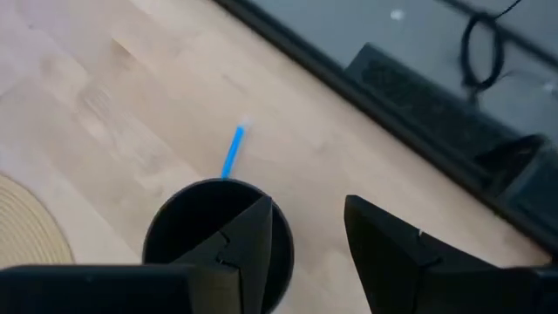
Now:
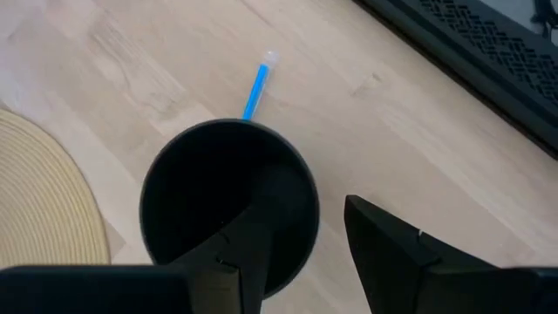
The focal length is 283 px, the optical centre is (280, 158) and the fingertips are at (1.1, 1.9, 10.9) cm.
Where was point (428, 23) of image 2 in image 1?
[374, 97]
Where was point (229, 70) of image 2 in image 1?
[210, 132]
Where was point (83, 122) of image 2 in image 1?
[64, 177]
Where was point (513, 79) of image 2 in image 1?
[439, 139]
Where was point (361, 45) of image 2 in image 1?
[322, 111]
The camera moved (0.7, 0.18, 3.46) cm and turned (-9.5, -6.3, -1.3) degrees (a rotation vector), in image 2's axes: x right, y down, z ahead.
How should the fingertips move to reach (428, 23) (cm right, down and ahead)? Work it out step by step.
Match in image 1: (374, 97)
Lens distortion: small
With the camera's turn undone = (374, 97) rotated by (9.5, 6.3, 1.3) degrees = (418, 44)
Shift in y = 44 − 23 = 21 px
Pixels from centre = 44 − 158 = -114 px
Depth = (focal length × move down − pixels from centre × move ahead) ÷ shift = (283 × 0.18 − (-114) × 3.46) ÷ 21 = (50.94 − (-394.44)) ÷ 21 = 445.38 ÷ 21 = 21.2 cm
Right of the camera ≈ 11.2 cm
Down from the camera ≈ -10.3 cm
Offset = (right, down, depth) − fingertips = (11.2, -10.3, 21.2) − (1.1, 1.9, 10.9) = (10.1, -12.2, 10.3) cm
Between the fingers? no
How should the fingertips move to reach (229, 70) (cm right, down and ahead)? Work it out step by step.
Match in image 1: (210, 132)
Lens distortion: small
With the camera's turn undone = (210, 132) rotated by (9.5, 6.3, 1.3) degrees = (242, 83)
Shift in x = 242 − 229 = 13 px
Pixels from centre = 242 − 280 = -38 px
Depth = (focal length × move right − pixels from centre × move ahead) ÷ shift = (283 × 0.7 − (-38) × 3.46) ÷ 13 = (198.1 − (-131.48)) ÷ 13 = 329.58 ÷ 13 = 25.4 cm
Right of the camera = (x − centre x) × depth ÷ focal length = (229 − 280) × 25.4 ÷ 283 = -4.6 cm
Down from the camera = (y − centre y) × depth ÷ focal length = (70 − 158) × 25.4 ÷ 283 = -7.9 cm
Offset = (right, down, depth) − fingertips = (-4.6, -7.9, 25.4) − (1.1, 1.9, 10.9) = (-5.7, -9.8, 14.5) cm
Between the fingers? no
